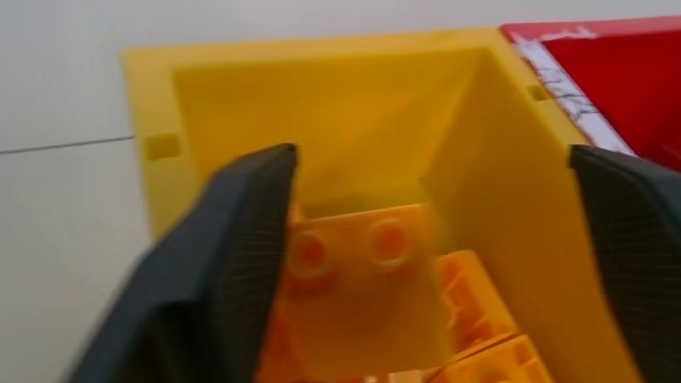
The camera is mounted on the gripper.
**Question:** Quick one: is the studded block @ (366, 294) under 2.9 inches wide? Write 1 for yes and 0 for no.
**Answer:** 1

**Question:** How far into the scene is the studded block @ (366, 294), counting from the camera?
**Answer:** 4.2 inches

